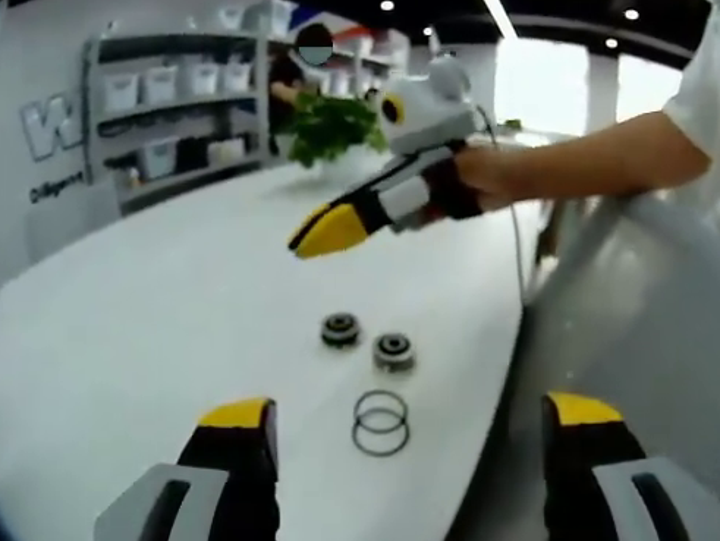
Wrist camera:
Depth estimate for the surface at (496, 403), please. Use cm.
23 cm
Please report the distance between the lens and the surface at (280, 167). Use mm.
1349 mm
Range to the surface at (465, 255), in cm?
48 cm
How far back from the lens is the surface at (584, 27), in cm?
247 cm
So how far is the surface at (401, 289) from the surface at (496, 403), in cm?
20 cm
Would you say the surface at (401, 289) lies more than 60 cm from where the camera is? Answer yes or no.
no
